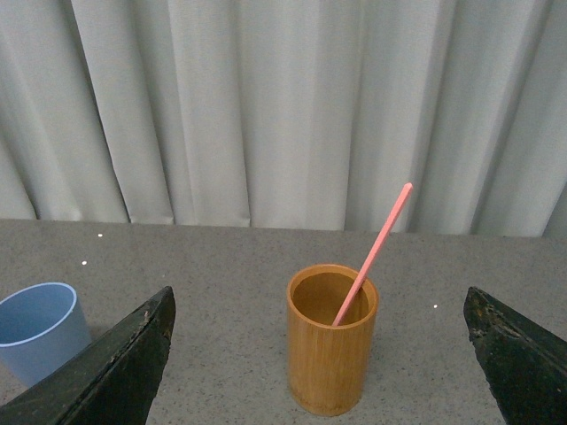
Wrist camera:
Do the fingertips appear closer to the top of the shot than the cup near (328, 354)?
Yes.
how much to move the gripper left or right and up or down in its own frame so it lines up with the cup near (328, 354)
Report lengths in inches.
Right 1.2 in and down 7.1 in.
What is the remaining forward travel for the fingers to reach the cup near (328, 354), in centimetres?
12.4 cm.
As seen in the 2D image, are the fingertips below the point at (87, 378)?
No.
